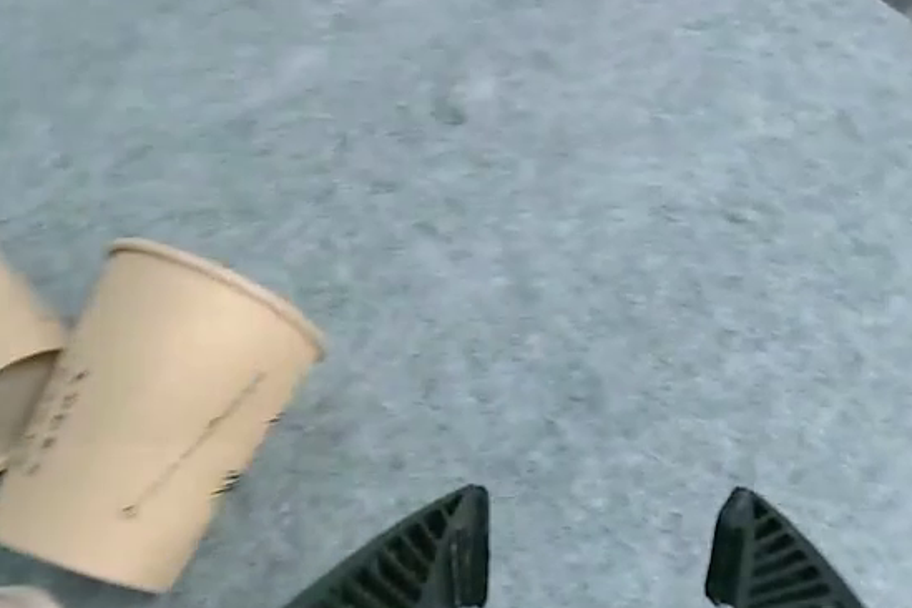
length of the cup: 3.4 in
